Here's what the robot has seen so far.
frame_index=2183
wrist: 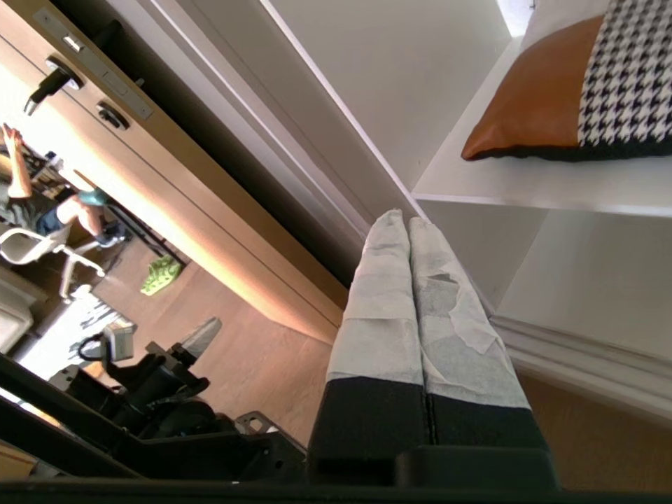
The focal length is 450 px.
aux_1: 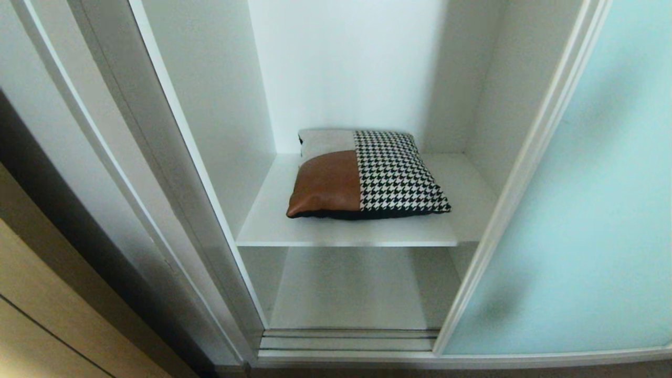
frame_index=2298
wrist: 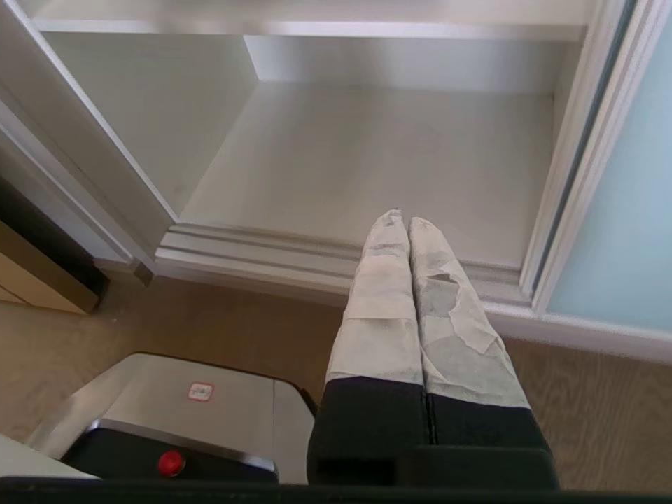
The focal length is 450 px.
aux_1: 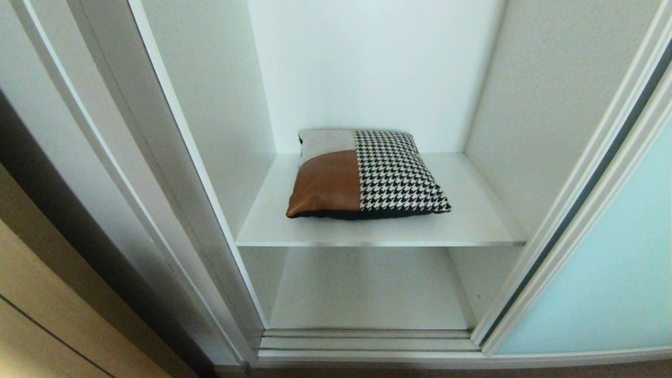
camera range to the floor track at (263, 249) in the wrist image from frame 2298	998 mm
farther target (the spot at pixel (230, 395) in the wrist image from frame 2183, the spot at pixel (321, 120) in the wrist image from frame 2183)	The spot at pixel (230, 395) in the wrist image from frame 2183
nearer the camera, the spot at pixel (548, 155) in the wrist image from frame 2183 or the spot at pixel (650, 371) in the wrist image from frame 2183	The spot at pixel (548, 155) in the wrist image from frame 2183
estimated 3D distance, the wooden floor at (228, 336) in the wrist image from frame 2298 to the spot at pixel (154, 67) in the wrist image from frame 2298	568 mm
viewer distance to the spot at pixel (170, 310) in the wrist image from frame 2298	1051 mm
